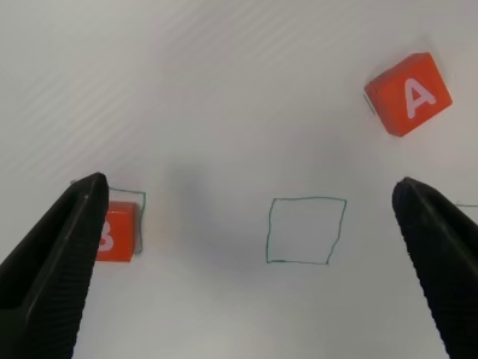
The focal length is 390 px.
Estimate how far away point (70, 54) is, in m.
0.187
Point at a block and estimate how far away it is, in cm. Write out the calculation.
Pixel: (408, 94)
Opposite edges: (392, 68), (426, 120)
Apparent size = √((426 − 392)² + (120 − 68)²) = 62 px
True size ≈ 3.0 cm
Distance = focal length × true size ÷ apparent size = 390 × 3.0 ÷ 62 = 18.9 cm
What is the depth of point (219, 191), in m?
0.212
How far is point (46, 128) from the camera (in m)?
0.196
